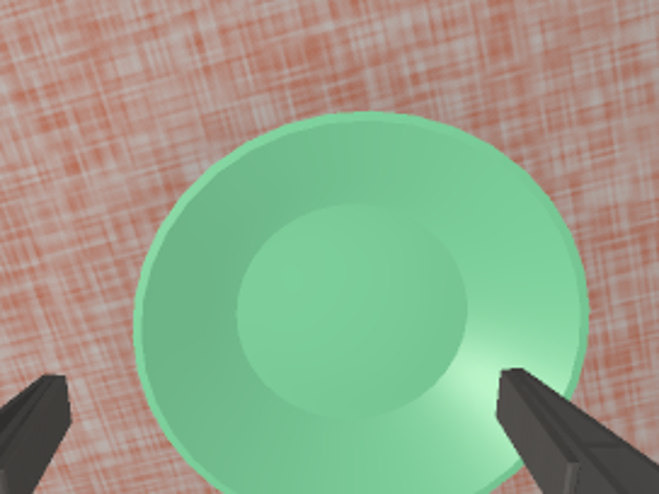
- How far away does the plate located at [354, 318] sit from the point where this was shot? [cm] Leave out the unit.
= 21.0
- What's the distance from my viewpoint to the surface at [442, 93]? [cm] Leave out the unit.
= 19.3
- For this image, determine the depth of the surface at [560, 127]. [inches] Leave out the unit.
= 7.9
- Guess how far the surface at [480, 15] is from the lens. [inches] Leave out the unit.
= 7.3
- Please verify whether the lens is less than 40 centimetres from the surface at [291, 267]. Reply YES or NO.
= YES
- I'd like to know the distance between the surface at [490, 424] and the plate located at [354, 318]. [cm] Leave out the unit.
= 6.3
